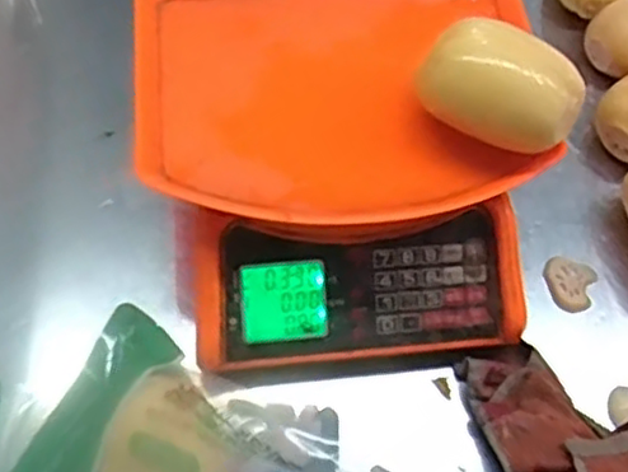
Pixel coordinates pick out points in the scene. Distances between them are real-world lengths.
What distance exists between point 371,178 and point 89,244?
1.19 m

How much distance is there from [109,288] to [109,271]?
0.03m

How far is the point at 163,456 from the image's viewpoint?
481mm

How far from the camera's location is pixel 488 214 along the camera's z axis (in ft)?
1.84

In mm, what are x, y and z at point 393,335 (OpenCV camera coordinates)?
(56, 70, 575)

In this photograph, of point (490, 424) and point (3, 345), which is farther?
point (3, 345)

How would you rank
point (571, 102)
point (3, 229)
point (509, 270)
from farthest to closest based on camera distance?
point (3, 229) > point (509, 270) > point (571, 102)

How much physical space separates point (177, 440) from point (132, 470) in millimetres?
35

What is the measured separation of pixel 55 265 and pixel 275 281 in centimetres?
115.7

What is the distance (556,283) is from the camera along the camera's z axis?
2.090 ft

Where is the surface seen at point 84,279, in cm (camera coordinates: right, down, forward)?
(-45.9, 8.7, 163.8)

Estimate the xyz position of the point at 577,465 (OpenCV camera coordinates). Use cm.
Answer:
(17.5, 15.2, 53.4)

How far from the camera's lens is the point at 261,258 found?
56.3cm

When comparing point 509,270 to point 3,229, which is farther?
point 3,229

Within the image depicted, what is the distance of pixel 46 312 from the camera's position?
1625mm

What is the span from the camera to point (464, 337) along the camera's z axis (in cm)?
58.0

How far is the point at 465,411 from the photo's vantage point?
586 millimetres

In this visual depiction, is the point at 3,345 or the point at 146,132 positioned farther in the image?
the point at 3,345

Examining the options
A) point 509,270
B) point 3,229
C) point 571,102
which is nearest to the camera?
point 571,102

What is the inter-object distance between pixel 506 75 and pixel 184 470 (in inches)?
11.98

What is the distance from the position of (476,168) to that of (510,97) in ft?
0.23

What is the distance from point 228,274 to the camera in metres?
0.56

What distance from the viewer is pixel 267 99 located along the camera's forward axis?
57.9 centimetres
